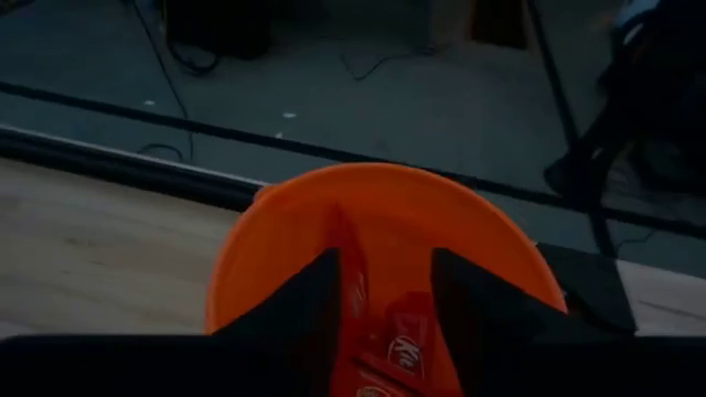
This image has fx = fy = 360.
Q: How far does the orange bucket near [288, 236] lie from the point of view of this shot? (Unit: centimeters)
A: Approx. 19.2 centimeters
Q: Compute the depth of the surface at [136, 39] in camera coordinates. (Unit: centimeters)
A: Approx. 222.1 centimeters
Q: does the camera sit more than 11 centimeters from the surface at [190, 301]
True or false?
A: True
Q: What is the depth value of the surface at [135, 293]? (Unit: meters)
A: Approx. 0.256 meters
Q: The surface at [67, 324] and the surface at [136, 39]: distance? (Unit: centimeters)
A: Approx. 255.9 centimeters
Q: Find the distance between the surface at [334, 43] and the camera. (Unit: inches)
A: Approx. 92.2 inches
